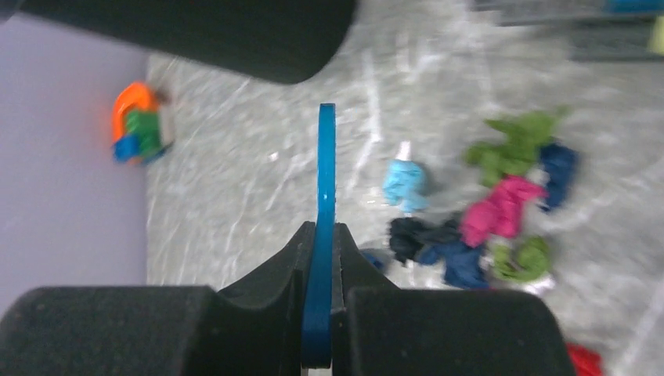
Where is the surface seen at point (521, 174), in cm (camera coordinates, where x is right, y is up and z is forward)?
(14.7, 1.0, 27.1)

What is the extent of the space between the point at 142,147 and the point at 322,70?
0.343 m

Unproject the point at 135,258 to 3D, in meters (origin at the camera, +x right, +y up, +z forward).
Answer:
(-0.378, -0.135, 0.631)

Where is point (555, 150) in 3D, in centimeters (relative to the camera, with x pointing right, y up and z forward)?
(16.1, 2.7, 25.0)

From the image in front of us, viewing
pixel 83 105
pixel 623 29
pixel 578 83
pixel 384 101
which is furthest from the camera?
pixel 83 105

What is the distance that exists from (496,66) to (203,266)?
46.5 cm

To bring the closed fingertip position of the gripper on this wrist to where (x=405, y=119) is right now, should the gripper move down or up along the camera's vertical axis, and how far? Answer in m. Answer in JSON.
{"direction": "up", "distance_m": 0.085}

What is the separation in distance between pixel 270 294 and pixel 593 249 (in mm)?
271

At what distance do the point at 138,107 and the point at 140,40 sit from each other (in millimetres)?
341

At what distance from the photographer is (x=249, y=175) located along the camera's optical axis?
0.461 metres

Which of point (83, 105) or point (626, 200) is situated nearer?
point (626, 200)

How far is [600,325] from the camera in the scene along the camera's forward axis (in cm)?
24.6

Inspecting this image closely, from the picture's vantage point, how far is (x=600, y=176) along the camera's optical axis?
24.9 cm

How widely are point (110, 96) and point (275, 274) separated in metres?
0.684

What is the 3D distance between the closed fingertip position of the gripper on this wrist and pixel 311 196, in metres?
0.252

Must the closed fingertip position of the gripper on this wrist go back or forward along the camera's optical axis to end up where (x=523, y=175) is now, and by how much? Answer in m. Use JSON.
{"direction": "forward", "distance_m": 0.123}

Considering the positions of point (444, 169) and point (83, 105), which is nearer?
point (444, 169)

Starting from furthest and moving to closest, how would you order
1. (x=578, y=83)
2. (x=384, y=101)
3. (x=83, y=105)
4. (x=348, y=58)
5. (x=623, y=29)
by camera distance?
(x=83, y=105), (x=348, y=58), (x=384, y=101), (x=578, y=83), (x=623, y=29)

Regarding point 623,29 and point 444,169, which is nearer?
point 623,29

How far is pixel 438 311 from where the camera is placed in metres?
0.033

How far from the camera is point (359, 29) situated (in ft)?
1.209

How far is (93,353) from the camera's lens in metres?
0.030

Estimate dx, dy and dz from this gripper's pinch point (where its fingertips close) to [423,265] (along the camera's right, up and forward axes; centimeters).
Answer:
(8.7, -5.7, 17.3)

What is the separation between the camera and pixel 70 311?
1.29 inches

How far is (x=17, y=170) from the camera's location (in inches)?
19.83

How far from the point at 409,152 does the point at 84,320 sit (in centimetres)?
31.9

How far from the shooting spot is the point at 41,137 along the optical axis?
527mm
